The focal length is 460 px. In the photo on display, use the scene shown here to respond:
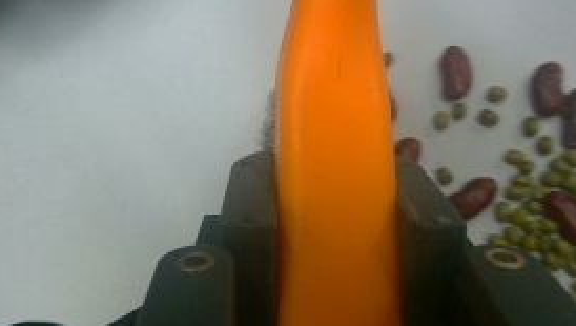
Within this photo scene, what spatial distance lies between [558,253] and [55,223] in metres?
0.169

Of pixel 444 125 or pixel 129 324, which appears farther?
pixel 444 125

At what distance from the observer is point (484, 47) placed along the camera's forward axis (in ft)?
0.467

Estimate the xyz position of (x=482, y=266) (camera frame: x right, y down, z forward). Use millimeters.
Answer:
(31, 16, 70)

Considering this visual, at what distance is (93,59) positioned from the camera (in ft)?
0.607

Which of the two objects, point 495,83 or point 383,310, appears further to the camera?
point 495,83

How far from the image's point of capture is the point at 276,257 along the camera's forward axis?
0.256 feet

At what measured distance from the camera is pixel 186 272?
0.070 m

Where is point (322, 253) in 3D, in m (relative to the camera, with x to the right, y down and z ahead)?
(0.006, 0.016, 0.081)

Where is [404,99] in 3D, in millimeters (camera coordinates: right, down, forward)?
(37, -20, 145)

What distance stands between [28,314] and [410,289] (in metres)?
0.151

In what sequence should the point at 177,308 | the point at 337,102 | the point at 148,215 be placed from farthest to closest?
the point at 148,215, the point at 337,102, the point at 177,308

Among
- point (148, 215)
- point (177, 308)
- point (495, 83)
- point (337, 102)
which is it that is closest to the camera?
point (177, 308)

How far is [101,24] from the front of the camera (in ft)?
0.617

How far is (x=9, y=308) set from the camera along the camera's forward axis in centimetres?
16.9

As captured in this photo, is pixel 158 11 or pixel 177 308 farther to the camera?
pixel 158 11

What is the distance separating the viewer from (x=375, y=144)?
3.44 inches

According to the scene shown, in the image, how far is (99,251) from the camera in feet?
0.536

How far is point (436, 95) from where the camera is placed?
143 millimetres

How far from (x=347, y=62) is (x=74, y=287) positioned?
131 mm

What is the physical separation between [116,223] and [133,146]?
29 mm

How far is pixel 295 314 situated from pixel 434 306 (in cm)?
2.4

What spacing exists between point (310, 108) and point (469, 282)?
4.2 cm
